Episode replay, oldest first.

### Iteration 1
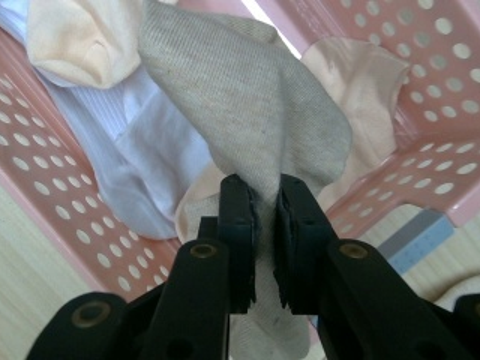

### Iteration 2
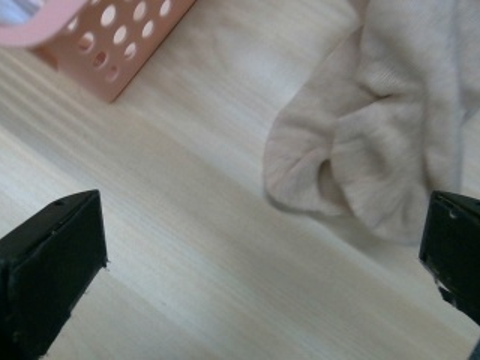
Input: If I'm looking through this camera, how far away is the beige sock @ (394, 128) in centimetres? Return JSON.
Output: {"value_cm": 17.9}
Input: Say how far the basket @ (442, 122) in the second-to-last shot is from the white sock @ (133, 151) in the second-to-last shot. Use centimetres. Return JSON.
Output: {"value_cm": 18.7}
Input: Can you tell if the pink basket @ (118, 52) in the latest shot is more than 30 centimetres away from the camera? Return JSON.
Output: {"value": false}
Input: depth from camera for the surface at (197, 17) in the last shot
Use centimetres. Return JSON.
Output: {"value_cm": 19.4}
